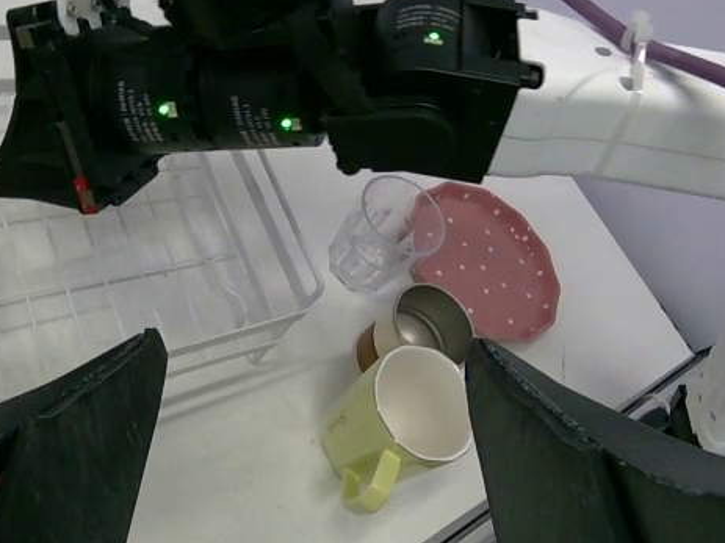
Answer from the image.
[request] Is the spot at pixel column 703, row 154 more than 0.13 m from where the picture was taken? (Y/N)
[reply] Y
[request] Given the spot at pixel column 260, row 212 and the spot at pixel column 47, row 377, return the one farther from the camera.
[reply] the spot at pixel column 260, row 212
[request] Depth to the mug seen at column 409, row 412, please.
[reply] 0.45 m
